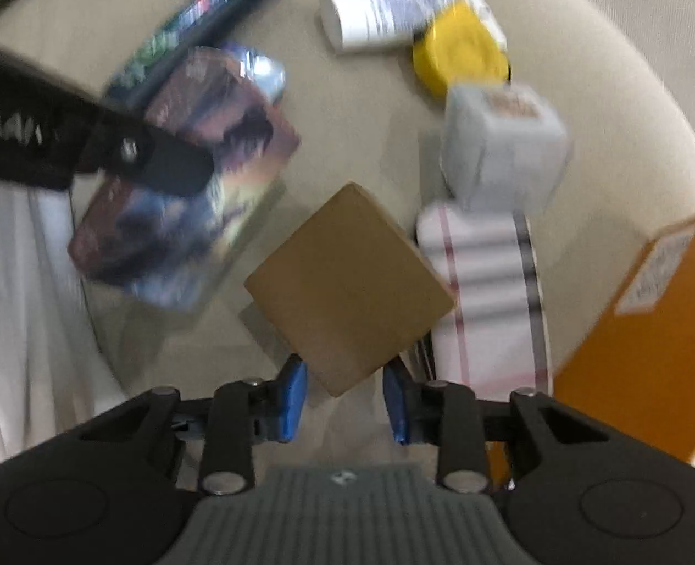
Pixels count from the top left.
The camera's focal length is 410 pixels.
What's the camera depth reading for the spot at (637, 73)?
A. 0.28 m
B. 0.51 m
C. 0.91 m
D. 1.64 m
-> A.
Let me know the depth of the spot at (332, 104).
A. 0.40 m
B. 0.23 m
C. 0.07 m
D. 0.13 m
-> B.
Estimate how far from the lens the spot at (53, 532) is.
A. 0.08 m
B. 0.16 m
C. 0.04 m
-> C.
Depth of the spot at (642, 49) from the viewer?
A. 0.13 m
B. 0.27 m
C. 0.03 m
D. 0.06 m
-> B.
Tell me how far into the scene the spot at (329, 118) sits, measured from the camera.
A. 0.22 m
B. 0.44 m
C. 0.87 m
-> A.
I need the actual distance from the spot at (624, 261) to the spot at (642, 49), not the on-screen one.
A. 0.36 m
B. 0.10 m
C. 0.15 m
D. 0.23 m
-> D.
